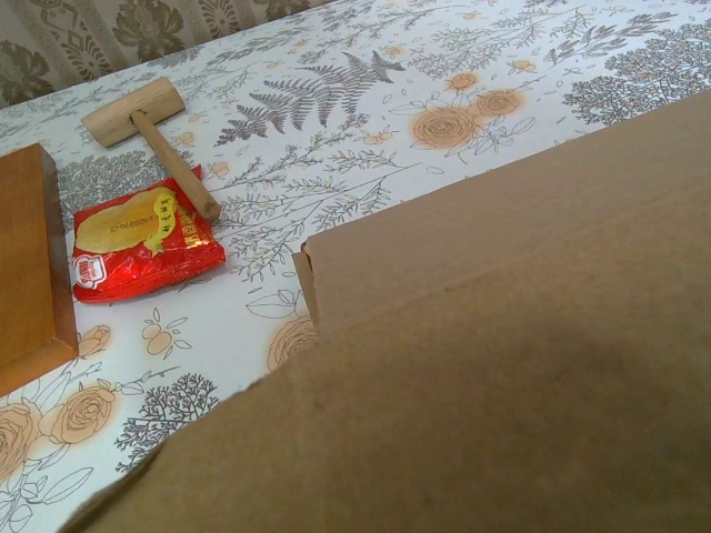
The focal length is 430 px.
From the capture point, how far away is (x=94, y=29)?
42.3 centimetres

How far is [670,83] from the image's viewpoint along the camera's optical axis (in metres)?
0.268

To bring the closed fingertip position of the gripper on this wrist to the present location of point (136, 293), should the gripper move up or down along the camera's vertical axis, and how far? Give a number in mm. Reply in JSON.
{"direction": "up", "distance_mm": 20}

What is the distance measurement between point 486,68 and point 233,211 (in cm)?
21.1

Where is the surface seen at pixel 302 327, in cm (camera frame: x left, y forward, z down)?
(2.6, 20.2, 2.8)

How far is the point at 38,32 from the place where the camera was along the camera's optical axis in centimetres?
41.2

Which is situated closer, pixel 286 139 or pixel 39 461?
pixel 39 461

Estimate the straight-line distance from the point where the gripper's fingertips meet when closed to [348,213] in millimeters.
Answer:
165

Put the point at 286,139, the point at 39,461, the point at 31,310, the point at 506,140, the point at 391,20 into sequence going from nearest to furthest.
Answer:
1. the point at 39,461
2. the point at 31,310
3. the point at 506,140
4. the point at 286,139
5. the point at 391,20

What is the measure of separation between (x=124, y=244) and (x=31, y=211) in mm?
97

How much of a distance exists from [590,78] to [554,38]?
63mm

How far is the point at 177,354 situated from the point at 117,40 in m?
0.391

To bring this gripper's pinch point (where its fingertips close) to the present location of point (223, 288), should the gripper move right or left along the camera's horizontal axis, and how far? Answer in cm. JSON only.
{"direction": "left", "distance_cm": 7.3}

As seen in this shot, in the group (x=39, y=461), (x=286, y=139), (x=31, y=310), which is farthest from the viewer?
(x=286, y=139)

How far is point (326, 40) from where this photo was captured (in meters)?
0.396

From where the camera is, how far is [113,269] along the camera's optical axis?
0.726 ft

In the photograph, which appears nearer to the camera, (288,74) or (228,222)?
(228,222)

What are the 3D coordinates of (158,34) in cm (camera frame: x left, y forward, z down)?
(20.7, 44.2, -24.0)

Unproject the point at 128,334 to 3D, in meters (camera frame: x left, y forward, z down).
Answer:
(0.117, 0.218, 0.034)

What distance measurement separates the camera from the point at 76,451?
183 mm

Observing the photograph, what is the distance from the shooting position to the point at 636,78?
278 millimetres

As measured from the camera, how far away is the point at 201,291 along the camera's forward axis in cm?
22.8

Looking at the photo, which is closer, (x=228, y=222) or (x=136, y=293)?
(x=136, y=293)

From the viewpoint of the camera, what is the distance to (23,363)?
7.94 inches

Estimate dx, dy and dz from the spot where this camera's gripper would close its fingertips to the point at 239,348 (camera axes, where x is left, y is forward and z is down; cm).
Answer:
(5.8, 10.8, 0.3)

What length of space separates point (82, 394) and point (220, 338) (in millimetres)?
68

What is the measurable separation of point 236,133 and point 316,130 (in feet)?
0.208
